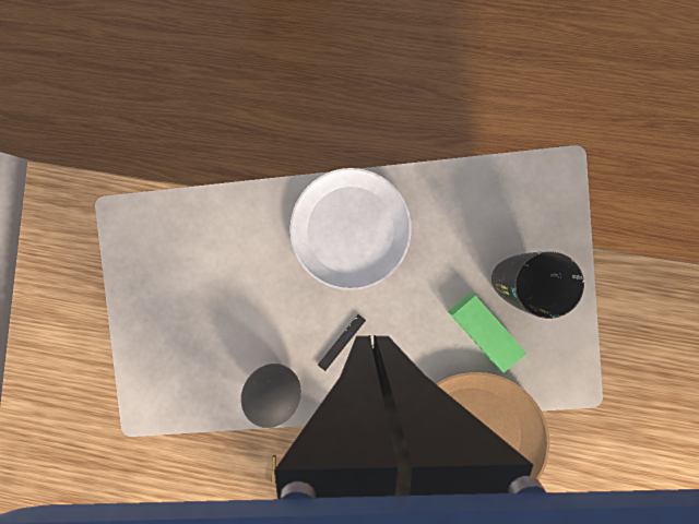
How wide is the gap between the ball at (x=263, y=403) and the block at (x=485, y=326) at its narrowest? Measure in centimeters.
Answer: 19.0
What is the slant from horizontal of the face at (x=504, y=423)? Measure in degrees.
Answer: 0
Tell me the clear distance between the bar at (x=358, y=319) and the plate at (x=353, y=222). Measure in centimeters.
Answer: 3.3
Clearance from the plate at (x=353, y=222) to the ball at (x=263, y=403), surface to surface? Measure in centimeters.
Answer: 10.4
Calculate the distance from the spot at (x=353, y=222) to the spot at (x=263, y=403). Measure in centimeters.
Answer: 21.7
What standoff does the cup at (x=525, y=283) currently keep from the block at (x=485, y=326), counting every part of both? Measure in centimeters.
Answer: 2.0
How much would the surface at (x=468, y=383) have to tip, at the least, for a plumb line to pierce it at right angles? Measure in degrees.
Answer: 23
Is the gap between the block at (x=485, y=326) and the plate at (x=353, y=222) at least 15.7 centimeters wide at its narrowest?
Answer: no
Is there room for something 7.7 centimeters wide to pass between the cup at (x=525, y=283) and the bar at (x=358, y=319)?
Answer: yes
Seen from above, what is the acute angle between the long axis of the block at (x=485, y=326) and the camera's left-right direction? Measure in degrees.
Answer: 48
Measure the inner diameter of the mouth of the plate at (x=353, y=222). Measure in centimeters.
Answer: 13.5
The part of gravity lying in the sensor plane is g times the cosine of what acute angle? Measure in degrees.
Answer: 87
